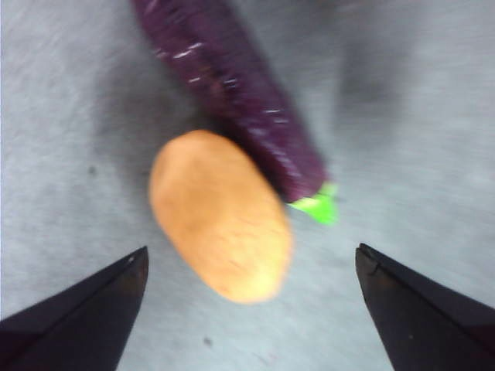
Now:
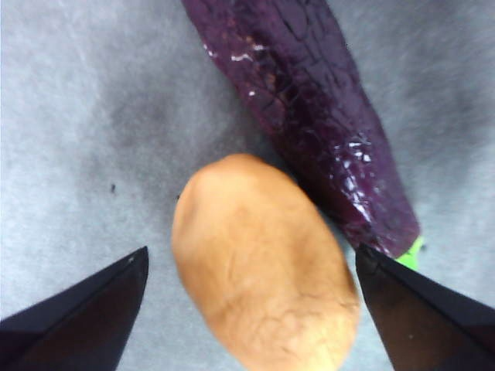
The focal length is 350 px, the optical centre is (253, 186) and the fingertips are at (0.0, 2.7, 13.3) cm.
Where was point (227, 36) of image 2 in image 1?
[173, 40]
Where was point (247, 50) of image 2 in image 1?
[188, 48]
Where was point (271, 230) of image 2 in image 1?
[219, 177]
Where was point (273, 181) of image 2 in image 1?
[220, 144]
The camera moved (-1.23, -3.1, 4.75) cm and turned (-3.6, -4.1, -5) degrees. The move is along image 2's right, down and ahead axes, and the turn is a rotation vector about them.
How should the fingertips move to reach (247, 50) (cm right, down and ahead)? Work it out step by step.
Match in image 1: (188, 48)
Lens distortion: small, but the point shifts too little to triangulate reliably
Estimated depth ≈ 13.2 cm
Right of the camera = (x - centre x) * depth / focal length = (247 - 253) * 13.2 / 350 = -0.2 cm
Down from the camera = (y - centre y) * depth / focal length = (50 - 186) * 13.2 / 350 = -5.1 cm
From the fingertips = (right, down, depth) - fingertips = (-0.2, -5.1, 13.2) - (0.0, 2.7, 13.3) = (-0.2, -7.8, -0.1) cm
Is that point where the fingertips would close? no
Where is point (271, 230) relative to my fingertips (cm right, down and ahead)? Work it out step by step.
Match in image 1: (219, 177)
Lens distortion: small
Without the rotation = (219, 177) rotated by (3.6, 4.1, 5) degrees = (246, 153)
Disparity in y = 153 - 230 = -77 px
Pixels from centre = 153 - 186 = -33 px
Depth = (focal length * move down - pixels from centre * move ahead) / disparity = (350 * (-3.1) - (-33) * 4.75) / (-77) = (-1085 - (-156.75)) / (-77) = -928.25 / (-77) = 12.1 cm
Right of the camera = (x - centre x) * depth / focal length = (271 - 253) * 12.1 / 350 = 0.6 cm
Down from the camera = (y - centre y) * depth / focal length = (230 - 186) * 12.1 / 350 = 1.5 cm
From the fingertips = (right, down, depth) - fingertips = (0.6, 1.5, 12.1) - (0.0, 2.7, 13.3) = (0.6, -1.2, -1.2) cm
Is that point where the fingertips would close? maybe
